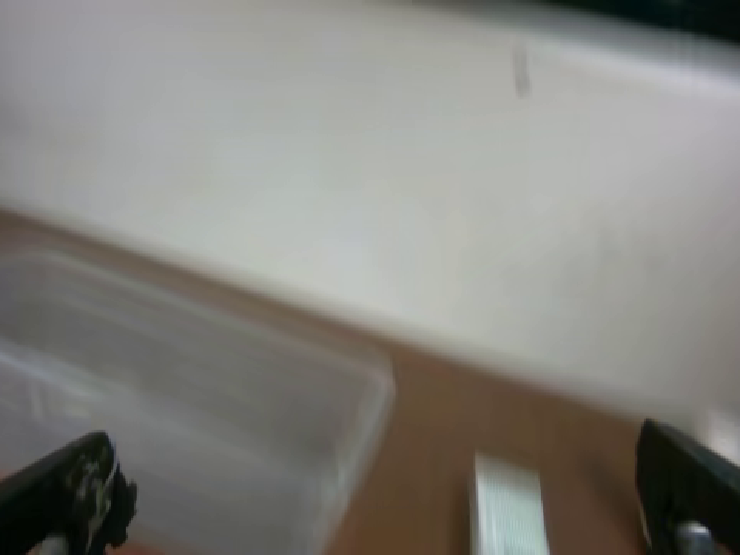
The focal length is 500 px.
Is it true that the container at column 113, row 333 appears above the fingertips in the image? Yes.
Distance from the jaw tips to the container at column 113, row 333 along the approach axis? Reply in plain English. About 0.28 metres.
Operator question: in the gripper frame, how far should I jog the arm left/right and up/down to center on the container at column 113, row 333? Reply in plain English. Go 0.20 metres left and 0.14 metres down.
